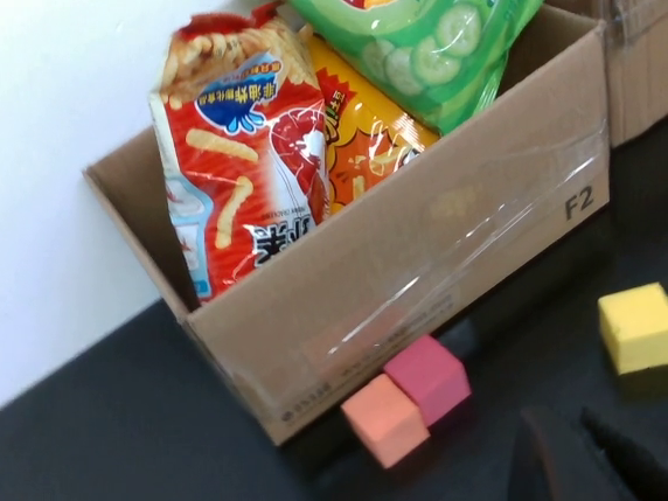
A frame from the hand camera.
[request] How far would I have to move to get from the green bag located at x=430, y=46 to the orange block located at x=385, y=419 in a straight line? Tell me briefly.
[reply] Somewhere around 240 mm.
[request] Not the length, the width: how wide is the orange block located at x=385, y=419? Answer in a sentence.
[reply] I'd say 41 mm.
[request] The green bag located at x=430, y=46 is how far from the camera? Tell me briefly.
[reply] 456 mm from the camera.
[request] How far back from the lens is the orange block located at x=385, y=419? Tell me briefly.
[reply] About 442 mm from the camera.
